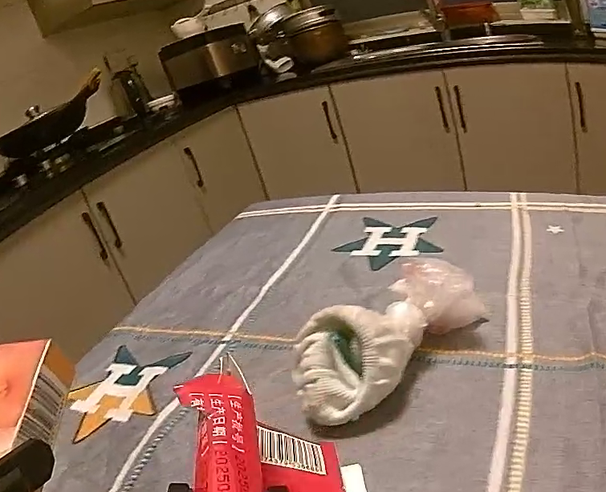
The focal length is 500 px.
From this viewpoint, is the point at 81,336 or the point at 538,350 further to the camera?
the point at 81,336

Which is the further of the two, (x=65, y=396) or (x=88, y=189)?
(x=88, y=189)

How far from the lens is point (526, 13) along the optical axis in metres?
1.629

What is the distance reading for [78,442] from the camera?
29.0cm

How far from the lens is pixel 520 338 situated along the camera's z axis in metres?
0.297

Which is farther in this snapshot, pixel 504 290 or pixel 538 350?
pixel 504 290

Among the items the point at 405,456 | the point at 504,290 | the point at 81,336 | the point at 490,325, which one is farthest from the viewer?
the point at 81,336

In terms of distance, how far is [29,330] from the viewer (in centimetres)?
93.5

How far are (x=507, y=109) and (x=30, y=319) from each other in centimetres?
137.4

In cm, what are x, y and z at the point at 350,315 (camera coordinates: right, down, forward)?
(2.5, 3.6, 26.0)

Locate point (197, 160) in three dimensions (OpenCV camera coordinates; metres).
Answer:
(-0.317, -0.274, 1.496)

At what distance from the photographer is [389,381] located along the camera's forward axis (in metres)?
0.255

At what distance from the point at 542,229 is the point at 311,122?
127.3 centimetres

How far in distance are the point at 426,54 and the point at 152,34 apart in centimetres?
129.8

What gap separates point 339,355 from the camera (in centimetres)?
26.3

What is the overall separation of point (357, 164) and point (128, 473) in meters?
1.462

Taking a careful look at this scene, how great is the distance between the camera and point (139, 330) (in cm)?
41.3

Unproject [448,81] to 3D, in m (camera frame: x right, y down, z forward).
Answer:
(0.437, -0.505, 1.376)

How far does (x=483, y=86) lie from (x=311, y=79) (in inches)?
21.43

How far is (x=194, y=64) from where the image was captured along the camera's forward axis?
164.7 centimetres

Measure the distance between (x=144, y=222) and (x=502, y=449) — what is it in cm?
119.4

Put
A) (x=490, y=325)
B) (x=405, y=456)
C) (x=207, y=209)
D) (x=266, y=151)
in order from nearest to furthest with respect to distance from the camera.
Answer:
(x=405, y=456) < (x=490, y=325) < (x=207, y=209) < (x=266, y=151)

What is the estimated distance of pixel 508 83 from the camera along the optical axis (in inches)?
51.13
